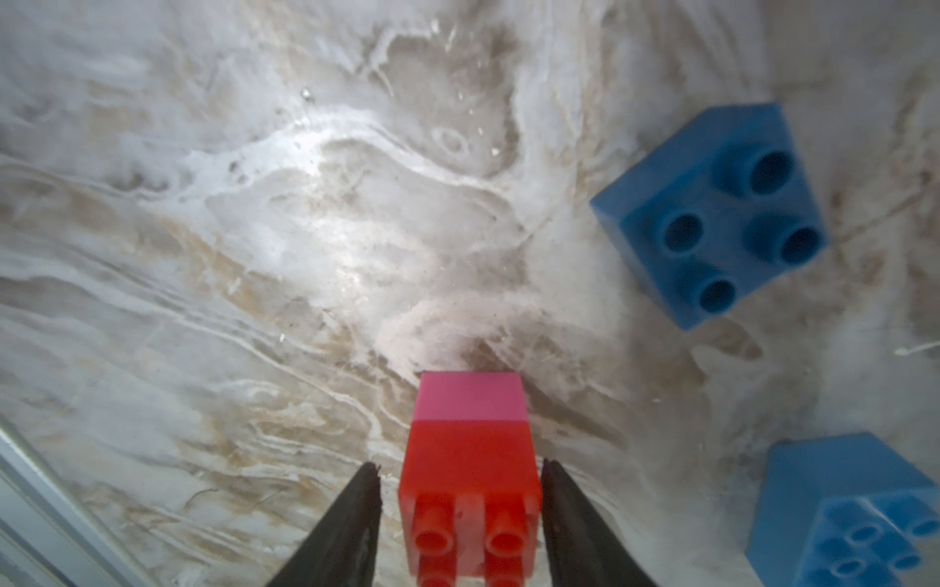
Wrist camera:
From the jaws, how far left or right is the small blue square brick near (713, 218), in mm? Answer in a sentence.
The side-to-side move that centers the gripper on the small blue square brick near (713, 218) is 49 mm right.
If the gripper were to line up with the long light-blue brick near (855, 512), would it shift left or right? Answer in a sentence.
The long light-blue brick near (855, 512) lies to the gripper's right.
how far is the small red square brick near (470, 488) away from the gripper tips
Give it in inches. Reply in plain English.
Straight-line range from the fingertips to the small red square brick near (470, 488): 0.9 in.
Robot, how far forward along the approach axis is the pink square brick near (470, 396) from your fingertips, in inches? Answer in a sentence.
The forward distance from the fingertips along the approach axis to the pink square brick near (470, 396) is 0.4 in.
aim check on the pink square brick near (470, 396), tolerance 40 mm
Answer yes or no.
yes
